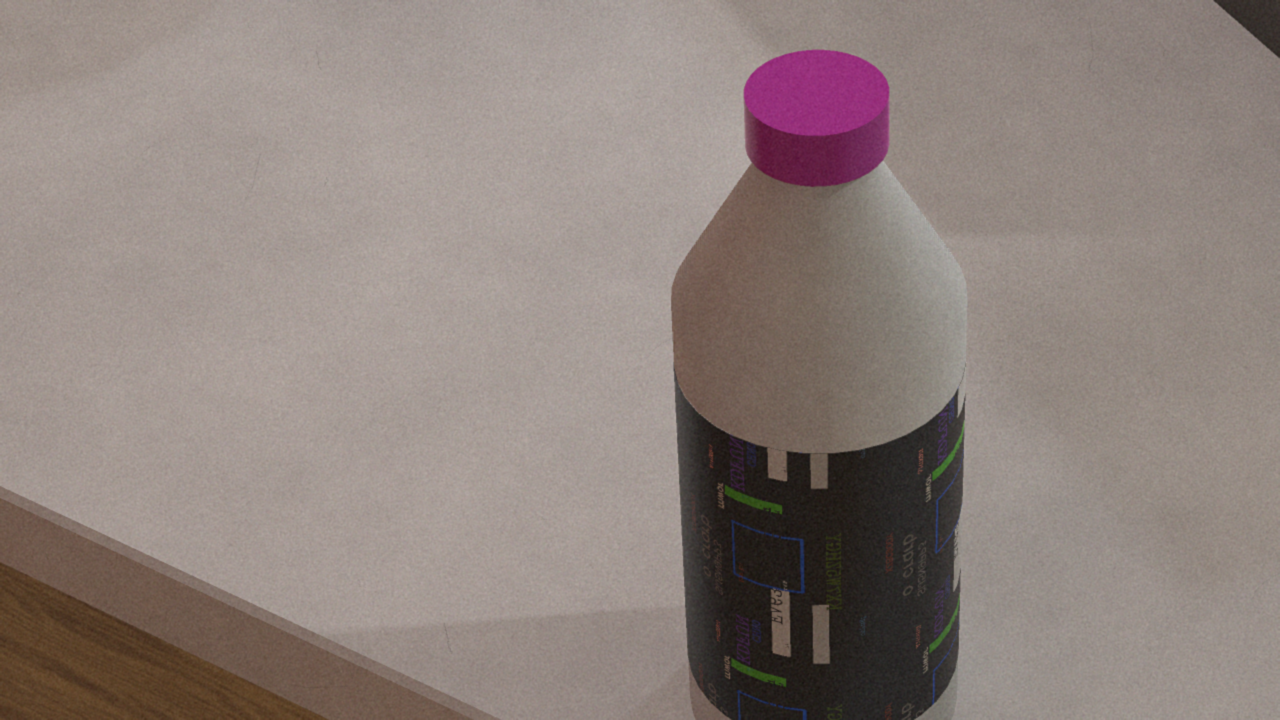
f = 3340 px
So how far away from us is the bottle at pixel (820,419) in this picture?
A. 45.3 centimetres B. 168.8 centimetres C. 70.2 centimetres D. 108.9 centimetres

C

please estimate depth for pixel (204,569)
A. 25.3 centimetres B. 46.1 centimetres C. 84.2 centimetres

C

Which one's further back, pixel (180,27) or pixel (902,425)?
A. pixel (180,27) B. pixel (902,425)

A

Please compute the straight-line distance between the bottle at pixel (820,419) and pixel (444,217).
A. 16.5 centimetres B. 43.4 centimetres C. 26.7 centimetres D. 70.4 centimetres

C

